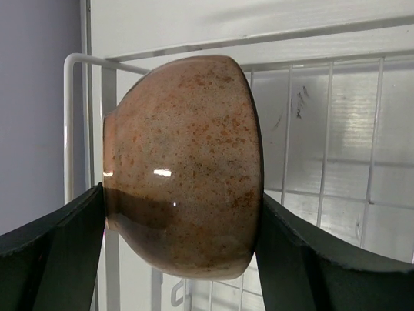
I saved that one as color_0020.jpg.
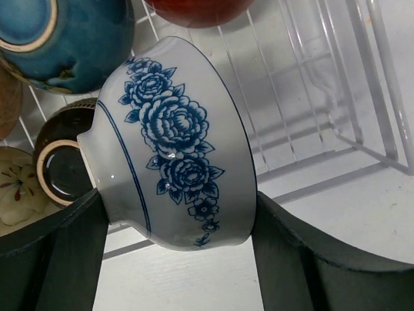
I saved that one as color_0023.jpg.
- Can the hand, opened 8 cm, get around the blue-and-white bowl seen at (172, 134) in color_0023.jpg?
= Yes
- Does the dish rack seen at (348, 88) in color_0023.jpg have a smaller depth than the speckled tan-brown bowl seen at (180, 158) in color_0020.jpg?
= No
